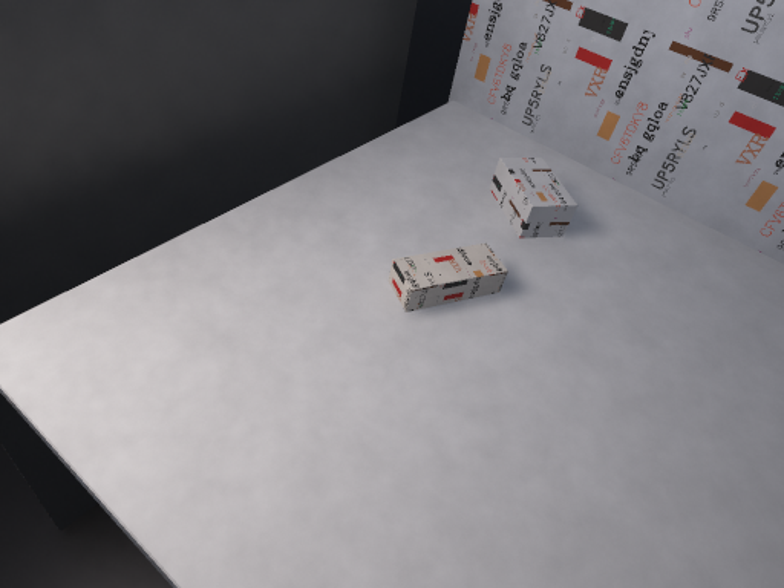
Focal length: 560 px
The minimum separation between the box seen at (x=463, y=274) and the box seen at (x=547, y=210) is 11.5 centimeters.
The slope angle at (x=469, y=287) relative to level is 89°.
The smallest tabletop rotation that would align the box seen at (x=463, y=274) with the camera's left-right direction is 23°.
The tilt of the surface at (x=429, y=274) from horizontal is 0°.
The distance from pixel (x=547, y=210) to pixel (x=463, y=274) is 23.2 centimeters.
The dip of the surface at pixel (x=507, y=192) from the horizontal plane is 90°.
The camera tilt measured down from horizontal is 44°.
